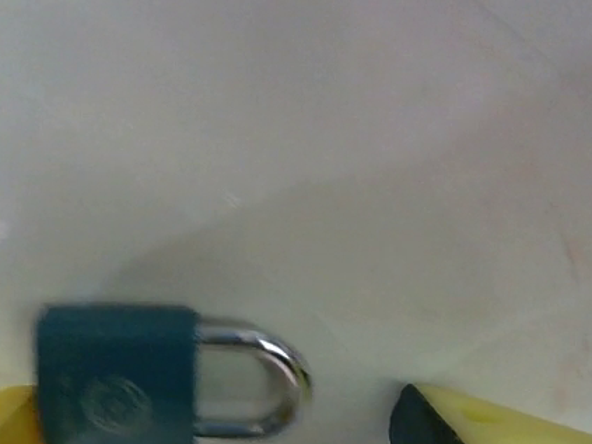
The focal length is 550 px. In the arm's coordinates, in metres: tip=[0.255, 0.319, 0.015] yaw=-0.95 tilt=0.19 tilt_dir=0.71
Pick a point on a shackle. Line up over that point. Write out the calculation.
Shackle: pixel (282, 376)
Where the gripper would land: (227, 415)
Offset right in the image: about 0.009 m
Offset up in the image: about 0.008 m
Image right, in the arm's axes = (cos(yaw), sin(yaw)) = (cos(-0.95), sin(-0.95)) = (0.582, -0.813)
Image up, in the arm's axes = (-sin(yaw), cos(yaw)) = (0.813, 0.582)
Move = offset right * image right + offset up * image up = 0.009 * (0.582, -0.813) + 0.008 * (0.813, 0.582) = (0.012, -0.003) m
Target = tip + move = (0.255, 0.319) + (0.012, -0.003) = (0.267, 0.316) m
Length of the move = sqrt(0.012^2 + (-0.003)^2) = 0.012 m
Lined up already (within 0.02 m)? 0.012 < 0.02, so yes
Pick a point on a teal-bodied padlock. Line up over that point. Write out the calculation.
Teal-bodied padlock: pixel (119, 384)
Where the gripper would land: (227, 415)
Offset right in the image: about -0.016 m
Offset up in the image: about 0.010 m
Image right, in the arm's axes = (cos(yaw), sin(yaw)) = (cos(-0.95), sin(-0.95)) = (0.582, -0.813)
Image up, in the arm's axes = (-sin(yaw), cos(yaw)) = (0.813, 0.582)
Move = offset right * image right + offset up * image up = -0.016 * (0.582, -0.813) + 0.010 * (0.813, 0.582) = (-0.001, 0.019) m
Target = tip + move = (0.255, 0.319) + (-0.001, 0.019) = (0.254, 0.338) m
Length of the move = sqrt((-0.001)^2 + 0.019^2) = 0.019 m
Lined up already (within 0.02 m)? 0.019 < 0.02, so yes
